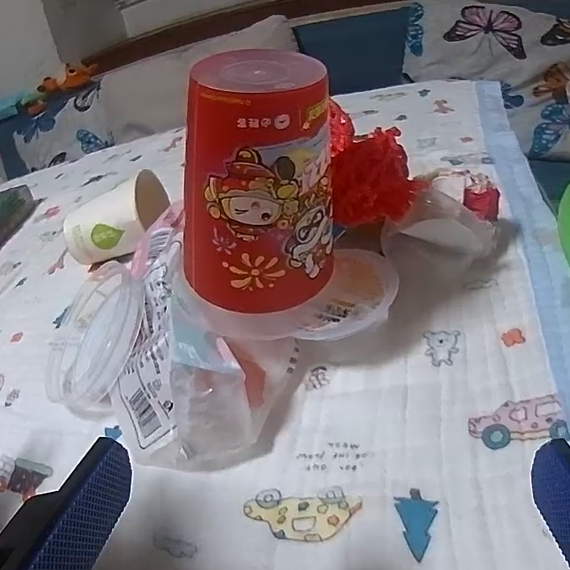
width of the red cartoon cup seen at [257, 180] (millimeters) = 61
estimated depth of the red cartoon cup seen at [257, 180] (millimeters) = 188
